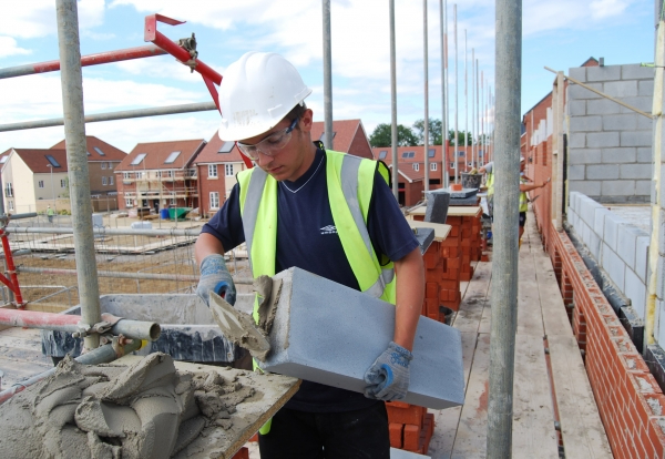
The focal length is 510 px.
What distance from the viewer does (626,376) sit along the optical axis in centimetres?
260

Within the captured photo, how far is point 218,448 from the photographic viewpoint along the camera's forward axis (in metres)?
1.33

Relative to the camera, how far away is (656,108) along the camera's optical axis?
2637 mm

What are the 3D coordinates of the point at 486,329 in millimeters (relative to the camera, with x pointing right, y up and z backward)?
(1587, -1037, -5258)

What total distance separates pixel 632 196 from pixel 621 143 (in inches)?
31.8

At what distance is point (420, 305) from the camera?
1.86 metres

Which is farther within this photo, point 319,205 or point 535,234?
point 535,234

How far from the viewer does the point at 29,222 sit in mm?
30953

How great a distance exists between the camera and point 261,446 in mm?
2102

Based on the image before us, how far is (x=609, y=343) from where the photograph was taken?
3.15 metres

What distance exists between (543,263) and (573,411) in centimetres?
567

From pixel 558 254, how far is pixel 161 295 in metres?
6.58

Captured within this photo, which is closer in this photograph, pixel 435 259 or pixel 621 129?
pixel 435 259

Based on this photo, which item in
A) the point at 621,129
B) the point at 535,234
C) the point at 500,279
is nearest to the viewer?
the point at 500,279

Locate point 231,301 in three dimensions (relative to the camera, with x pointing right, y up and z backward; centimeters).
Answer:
(-39, -27, -193)

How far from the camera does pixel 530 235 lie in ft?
42.1

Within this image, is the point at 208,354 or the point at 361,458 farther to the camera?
the point at 208,354

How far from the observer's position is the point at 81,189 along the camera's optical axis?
6.94 feet

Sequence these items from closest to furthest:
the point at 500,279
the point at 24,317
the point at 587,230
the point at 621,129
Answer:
the point at 500,279 < the point at 24,317 < the point at 587,230 < the point at 621,129

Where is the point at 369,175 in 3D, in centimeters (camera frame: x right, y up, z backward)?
(14, 20, -186)

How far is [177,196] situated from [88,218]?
42.5m

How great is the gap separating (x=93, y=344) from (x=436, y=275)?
10.4ft

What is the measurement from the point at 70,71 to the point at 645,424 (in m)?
2.86
